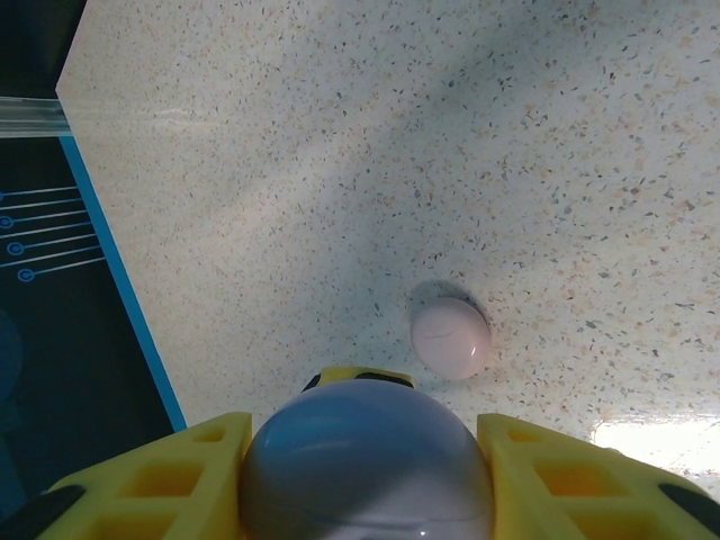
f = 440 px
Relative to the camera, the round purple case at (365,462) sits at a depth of 73 mm.
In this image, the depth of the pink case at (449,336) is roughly 250 mm.
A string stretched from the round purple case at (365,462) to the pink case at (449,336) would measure 184 mm.
